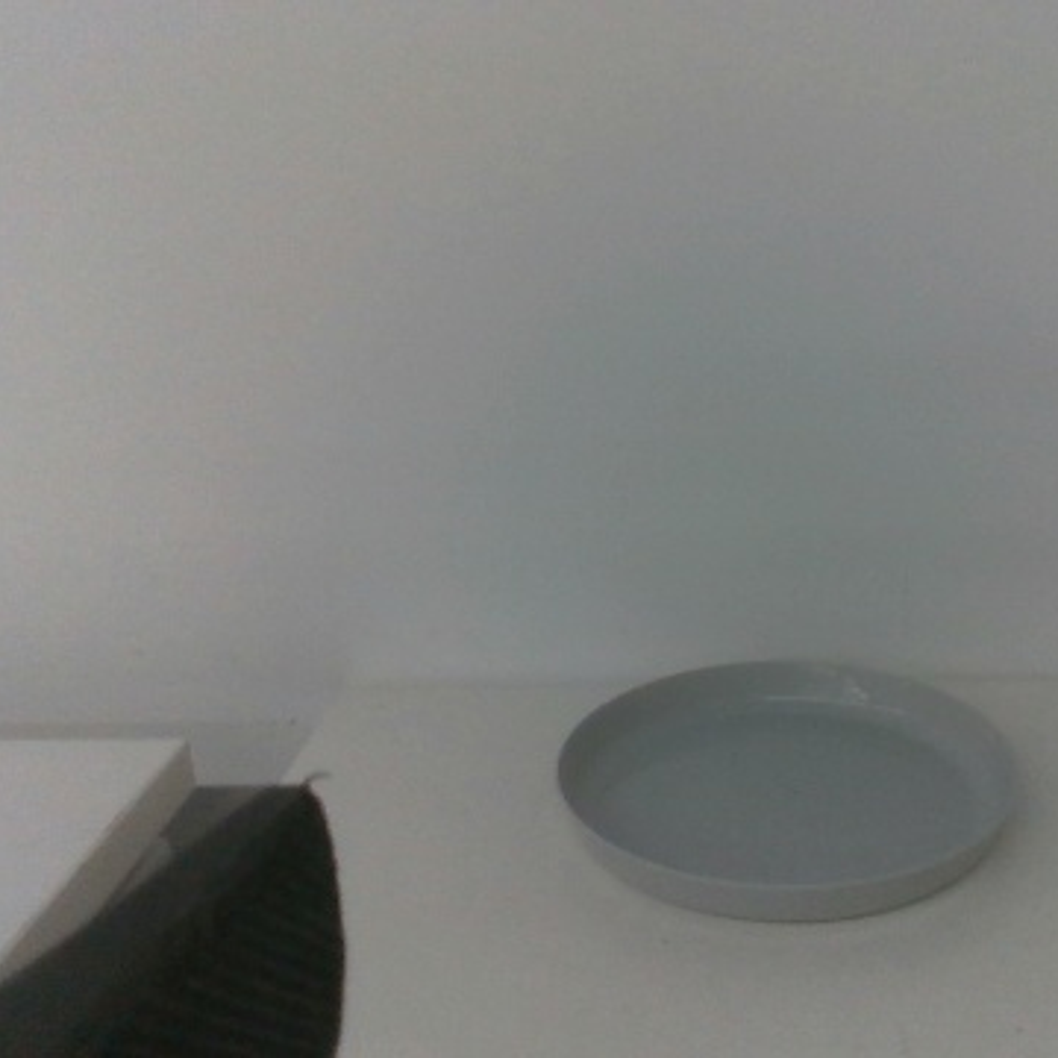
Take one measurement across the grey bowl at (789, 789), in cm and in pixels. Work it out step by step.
Actual span ≈ 18.1 cm
Edges: (562, 790), (1009, 790)
Apparent span = 1009 - 562 = 447 px
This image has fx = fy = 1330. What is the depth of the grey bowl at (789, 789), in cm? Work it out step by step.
Depth = focal length * actual span / apparent span = 1330 * 18.1 / 447 = 53.9 cm
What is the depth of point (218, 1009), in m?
0.093
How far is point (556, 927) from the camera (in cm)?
47.0
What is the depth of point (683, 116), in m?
0.577
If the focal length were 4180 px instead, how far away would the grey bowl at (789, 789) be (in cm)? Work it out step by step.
Depth = focal length * actual span / apparent span = 4180 * 18.1 / 447 = 169.3 cm
